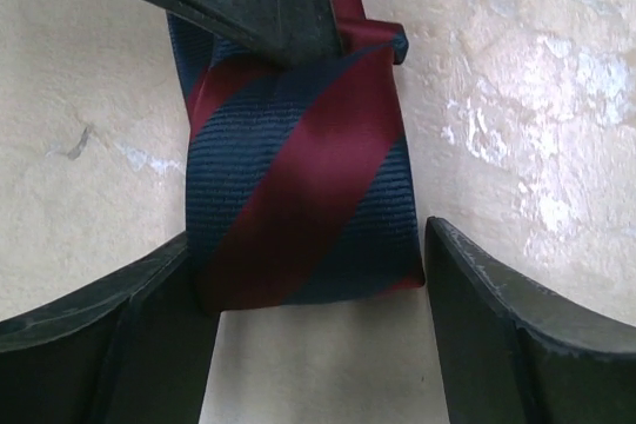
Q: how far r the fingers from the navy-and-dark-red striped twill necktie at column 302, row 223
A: ~3.2cm
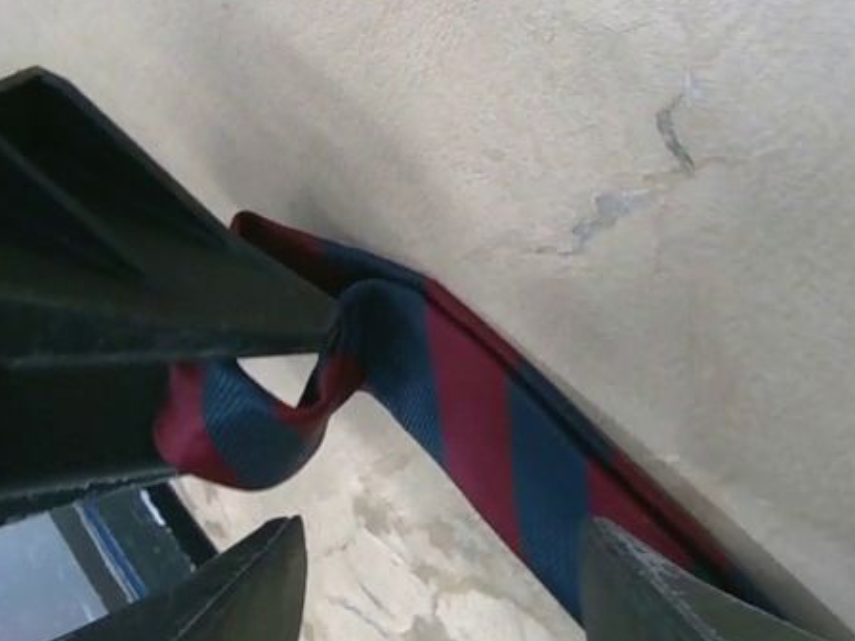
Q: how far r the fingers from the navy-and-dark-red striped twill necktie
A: ~4.4cm
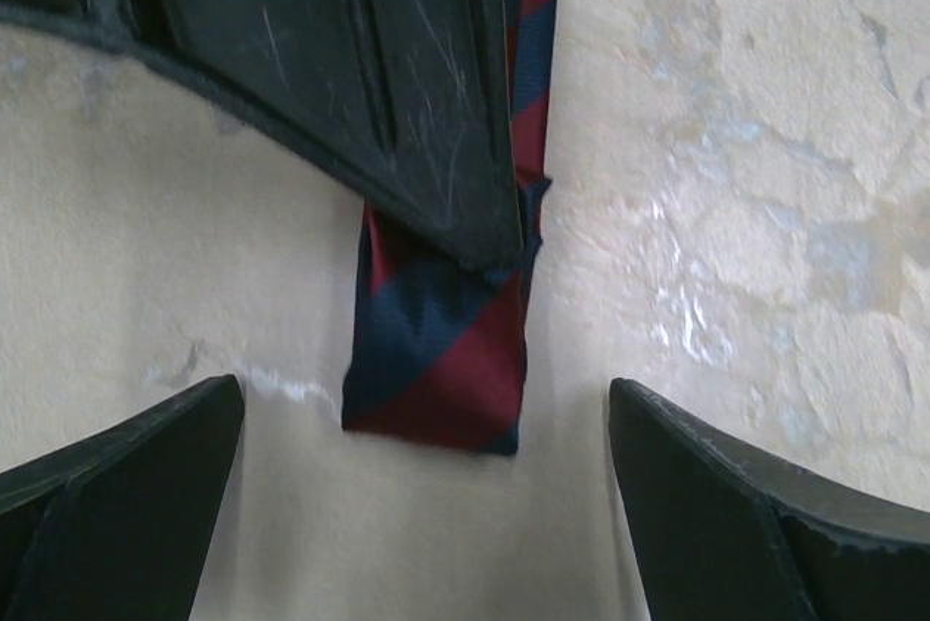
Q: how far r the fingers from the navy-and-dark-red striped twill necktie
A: ~1.3cm
